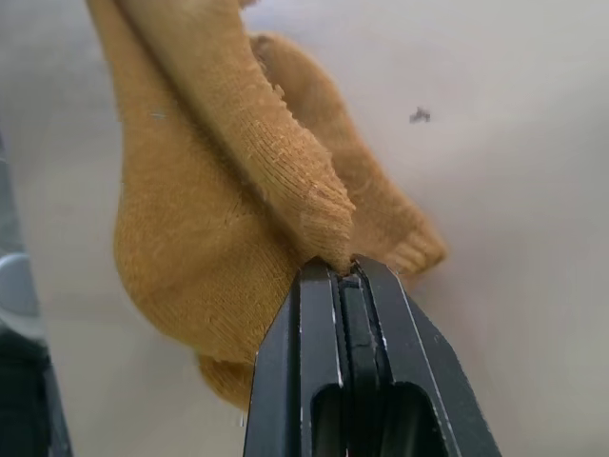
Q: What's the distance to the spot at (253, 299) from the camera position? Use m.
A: 0.102 meters
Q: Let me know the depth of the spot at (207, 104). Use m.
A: 0.114 meters
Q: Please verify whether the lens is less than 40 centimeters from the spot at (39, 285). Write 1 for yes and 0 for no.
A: 1
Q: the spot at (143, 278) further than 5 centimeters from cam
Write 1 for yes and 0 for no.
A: 1
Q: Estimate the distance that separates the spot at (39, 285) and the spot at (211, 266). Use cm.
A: 10.8 centimeters
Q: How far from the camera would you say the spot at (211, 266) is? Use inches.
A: 4.2 inches
